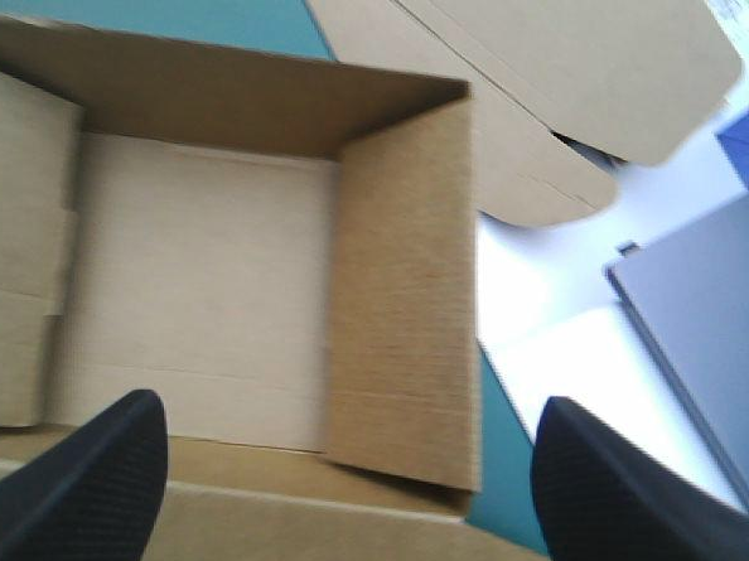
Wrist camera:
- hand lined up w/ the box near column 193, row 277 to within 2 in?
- Nope
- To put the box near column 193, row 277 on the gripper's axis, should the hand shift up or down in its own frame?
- Down
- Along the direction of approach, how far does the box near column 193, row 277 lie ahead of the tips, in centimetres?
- 24.9 cm
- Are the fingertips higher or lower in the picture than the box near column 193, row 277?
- Lower
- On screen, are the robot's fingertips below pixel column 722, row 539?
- Nope
